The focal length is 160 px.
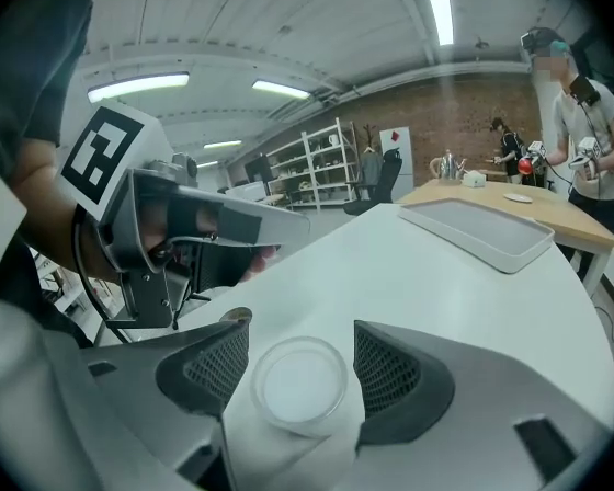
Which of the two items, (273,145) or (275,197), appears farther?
(273,145)

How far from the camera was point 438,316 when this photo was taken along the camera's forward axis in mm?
167

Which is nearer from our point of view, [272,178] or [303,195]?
[272,178]

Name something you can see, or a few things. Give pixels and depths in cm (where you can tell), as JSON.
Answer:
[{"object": "cup", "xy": [299, 386]}, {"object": "tray", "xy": [478, 229]}, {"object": "small brownish dish", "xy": [235, 315], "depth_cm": 25.3}]

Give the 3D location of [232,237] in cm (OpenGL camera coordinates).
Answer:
(-4.9, 0.5, -10.5)

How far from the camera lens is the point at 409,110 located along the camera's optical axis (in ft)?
7.825

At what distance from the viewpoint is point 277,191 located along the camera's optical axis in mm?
5045

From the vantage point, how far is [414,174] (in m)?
2.922

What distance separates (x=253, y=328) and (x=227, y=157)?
22.186 ft

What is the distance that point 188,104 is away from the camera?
204.3 cm

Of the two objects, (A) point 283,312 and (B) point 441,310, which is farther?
(A) point 283,312

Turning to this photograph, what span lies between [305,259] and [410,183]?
3111mm

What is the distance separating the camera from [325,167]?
147.52 inches

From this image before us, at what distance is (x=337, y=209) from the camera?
387.1 cm

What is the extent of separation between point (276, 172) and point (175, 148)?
10.601 ft

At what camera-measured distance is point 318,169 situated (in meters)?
3.781

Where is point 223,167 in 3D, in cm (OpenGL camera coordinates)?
(-327.8, 309.1, -572.8)

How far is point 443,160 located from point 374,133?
2.897m
